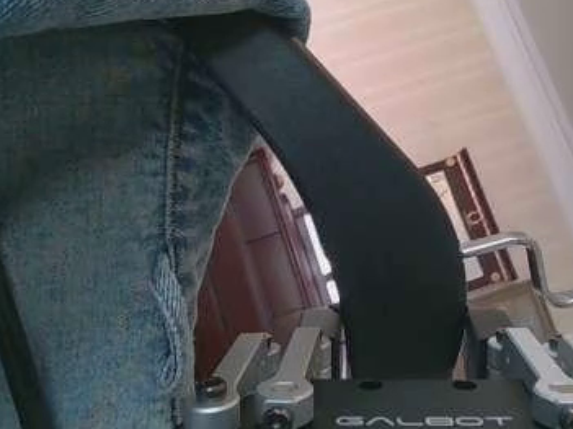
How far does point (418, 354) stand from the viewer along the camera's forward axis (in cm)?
18.2

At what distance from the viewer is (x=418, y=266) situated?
0.181 meters

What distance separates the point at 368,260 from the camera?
0.596 feet

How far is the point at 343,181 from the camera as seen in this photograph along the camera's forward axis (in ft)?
0.596

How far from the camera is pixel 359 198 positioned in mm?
181
